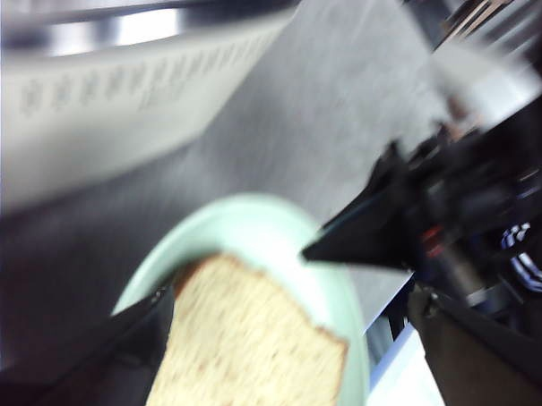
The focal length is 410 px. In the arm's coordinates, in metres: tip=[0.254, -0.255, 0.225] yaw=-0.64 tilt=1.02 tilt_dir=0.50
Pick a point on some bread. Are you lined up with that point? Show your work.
Bread: at (243, 359)
Where the gripper would land if lowered straight down: (171, 357)
Offset right in the picture ≈ 0.042 m
Offset up in the picture ≈ 0.004 m
Picture right, in the arm's axes = (cos(yaw), sin(yaw)) = (cos(-0.64), sin(-0.64)) = (0.802, -0.597)
Picture up, in the arm's axes = (-sin(yaw), cos(yaw)) = (0.597, 0.802)
Move = offset right × picture right + offset up × picture up = 0.042 × (0.802, -0.597) + 0.004 × (0.597, 0.802) = (0.036, -0.022) m
Target = tip + move = (0.254, -0.255) + (0.036, -0.022) = (0.290, -0.277) m
Length of the move = √(0.036² + (-0.022)²) = 0.042 m
Lined up (within 0.02 m)? 0.042 ≥ 0.02, so no
